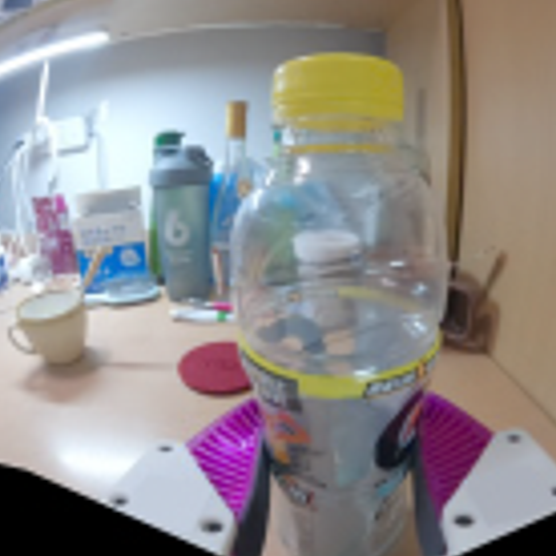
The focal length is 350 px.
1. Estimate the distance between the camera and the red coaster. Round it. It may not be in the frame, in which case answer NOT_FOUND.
0.35 metres
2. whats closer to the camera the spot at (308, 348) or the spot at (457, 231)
the spot at (308, 348)
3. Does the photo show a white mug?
yes
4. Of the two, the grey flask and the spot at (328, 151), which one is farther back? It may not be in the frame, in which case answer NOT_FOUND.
the grey flask
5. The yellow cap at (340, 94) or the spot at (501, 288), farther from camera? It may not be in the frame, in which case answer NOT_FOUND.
the spot at (501, 288)
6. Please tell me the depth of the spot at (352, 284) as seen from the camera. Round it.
0.08 metres
